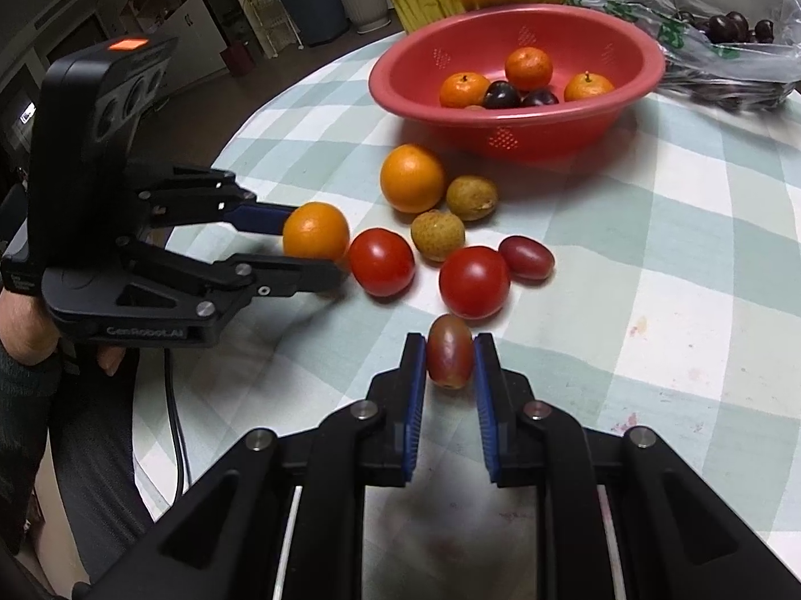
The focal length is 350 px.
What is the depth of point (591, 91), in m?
0.20
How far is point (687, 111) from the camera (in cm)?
20.9
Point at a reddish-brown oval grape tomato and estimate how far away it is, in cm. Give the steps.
Pixel: (449, 358)
Edges: (450, 314), (450, 389)
Size in pixels = 389 - 314 = 75 px
Physical size ≈ 2.8 cm
Depth = focal length * physical size / size in pixels = 350 * 2.8 / 75 = 13.1 cm
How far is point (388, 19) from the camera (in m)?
1.94
